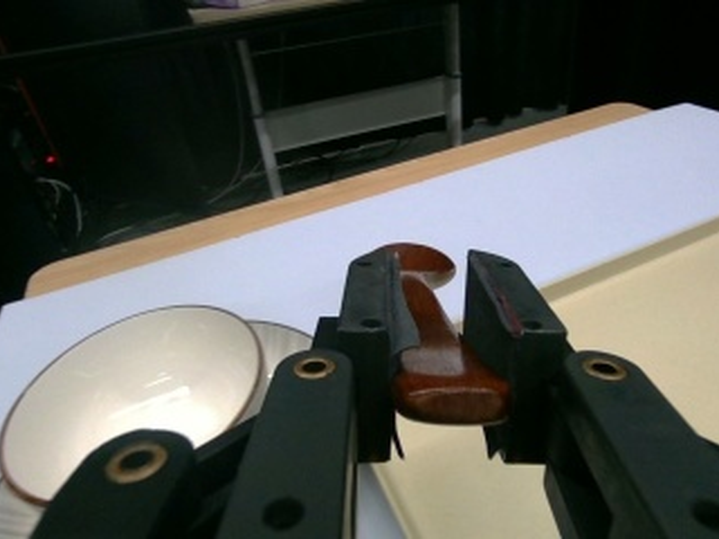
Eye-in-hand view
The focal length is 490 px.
Pixel (547, 364) is how far from the camera? Approximately 0.077 meters
For this image, is the camera closer to pixel (522, 474) or not, when compared with pixel (479, 407)? (Y/N) N
Which one's further back, pixel (697, 364) or pixel (452, 389)? Pixel (697, 364)
